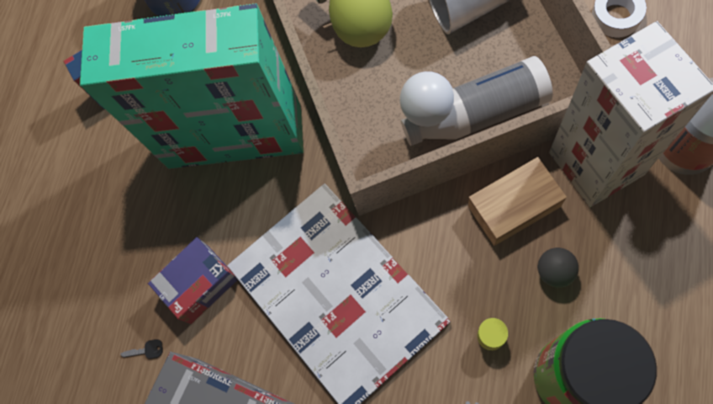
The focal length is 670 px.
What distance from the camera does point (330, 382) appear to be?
0.666 meters

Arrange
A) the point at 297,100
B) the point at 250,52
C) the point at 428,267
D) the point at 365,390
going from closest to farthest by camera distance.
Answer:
the point at 250,52 → the point at 365,390 → the point at 428,267 → the point at 297,100

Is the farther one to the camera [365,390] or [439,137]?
[439,137]

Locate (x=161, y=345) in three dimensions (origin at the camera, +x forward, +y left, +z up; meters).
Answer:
(0.706, 0.207, -0.152)

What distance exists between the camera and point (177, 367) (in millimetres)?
620

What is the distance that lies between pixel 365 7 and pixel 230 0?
0.206 meters

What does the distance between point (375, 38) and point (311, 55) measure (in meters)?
0.088

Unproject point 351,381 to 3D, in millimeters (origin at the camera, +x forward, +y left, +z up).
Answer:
(663, 5, -178)

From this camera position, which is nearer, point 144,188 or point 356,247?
point 356,247

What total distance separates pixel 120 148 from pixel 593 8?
0.573m

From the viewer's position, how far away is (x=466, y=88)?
27.67 inches

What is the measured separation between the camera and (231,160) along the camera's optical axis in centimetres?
76.2

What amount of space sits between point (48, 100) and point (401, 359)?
20.96 inches

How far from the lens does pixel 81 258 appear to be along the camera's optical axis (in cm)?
75.0

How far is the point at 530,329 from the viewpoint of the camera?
2.199 ft

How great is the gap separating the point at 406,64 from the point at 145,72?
31.6 cm

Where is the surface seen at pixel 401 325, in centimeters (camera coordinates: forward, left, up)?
(67.5, -4.5, -12.5)

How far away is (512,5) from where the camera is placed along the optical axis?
2.572 feet

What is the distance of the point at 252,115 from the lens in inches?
26.00

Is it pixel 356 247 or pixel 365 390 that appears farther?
pixel 356 247

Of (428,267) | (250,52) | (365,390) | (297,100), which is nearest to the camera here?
(250,52)

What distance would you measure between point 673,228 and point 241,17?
1.565 ft

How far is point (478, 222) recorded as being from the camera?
0.710m
